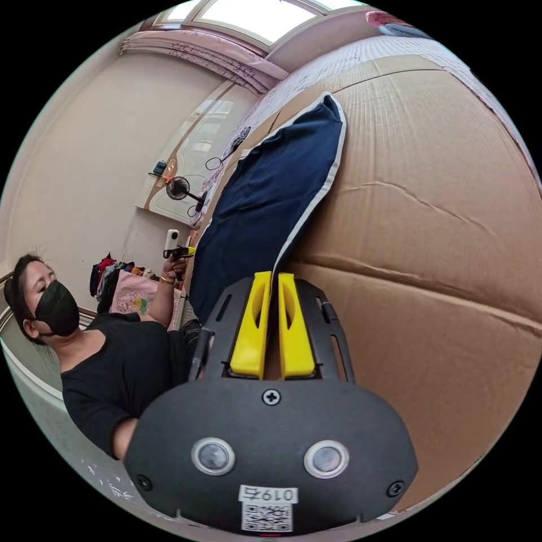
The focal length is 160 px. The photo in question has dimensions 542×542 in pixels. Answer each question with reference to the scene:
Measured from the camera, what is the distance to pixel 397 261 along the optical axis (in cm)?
12.7

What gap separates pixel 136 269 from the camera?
4.234ft

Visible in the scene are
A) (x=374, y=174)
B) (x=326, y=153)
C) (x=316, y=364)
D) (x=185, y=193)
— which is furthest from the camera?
(x=185, y=193)

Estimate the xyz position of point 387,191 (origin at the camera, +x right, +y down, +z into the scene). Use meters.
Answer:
(0.137, -0.100, 0.143)

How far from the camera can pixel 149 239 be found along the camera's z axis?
60.68 inches

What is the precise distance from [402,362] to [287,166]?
1.365 feet

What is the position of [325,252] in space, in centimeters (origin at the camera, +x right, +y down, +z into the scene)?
(6.9, -3.0, 19.9)

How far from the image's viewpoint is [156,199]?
1.380m

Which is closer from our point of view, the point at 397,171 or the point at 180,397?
the point at 180,397

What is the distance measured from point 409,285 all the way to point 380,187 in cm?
12.3

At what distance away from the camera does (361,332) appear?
0.140 metres

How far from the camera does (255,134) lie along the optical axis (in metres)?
0.750

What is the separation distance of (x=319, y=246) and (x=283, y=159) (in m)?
0.311

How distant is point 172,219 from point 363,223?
6.685ft

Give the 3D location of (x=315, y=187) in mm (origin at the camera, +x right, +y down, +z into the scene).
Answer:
(72, -148, 237)

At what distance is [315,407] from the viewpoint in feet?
0.132

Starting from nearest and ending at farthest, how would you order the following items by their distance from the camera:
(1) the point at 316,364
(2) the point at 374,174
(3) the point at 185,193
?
(1) the point at 316,364, (2) the point at 374,174, (3) the point at 185,193

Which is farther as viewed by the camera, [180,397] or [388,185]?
[388,185]

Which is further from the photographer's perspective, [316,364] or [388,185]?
[388,185]

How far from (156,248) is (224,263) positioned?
172.6cm

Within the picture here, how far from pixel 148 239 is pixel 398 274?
2.184m

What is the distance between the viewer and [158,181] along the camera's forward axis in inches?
52.94

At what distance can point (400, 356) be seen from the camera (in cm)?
10.3
